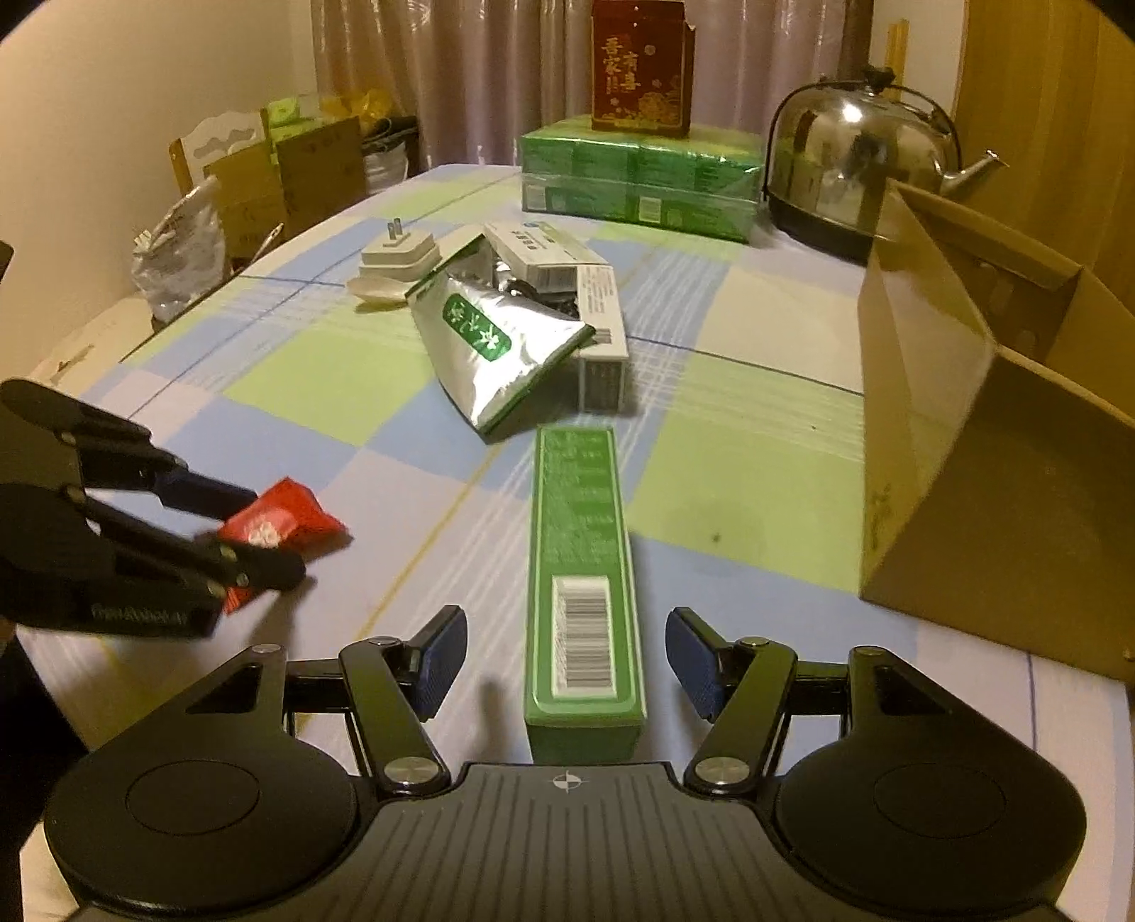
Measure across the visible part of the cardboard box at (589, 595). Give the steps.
True size ≈ 2.7 cm
Edge pixels: (529, 595), (634, 595)
Size in pixels = 634 - 529 = 105 px
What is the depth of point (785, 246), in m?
0.505
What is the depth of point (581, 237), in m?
0.489
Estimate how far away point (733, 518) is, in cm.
24.2
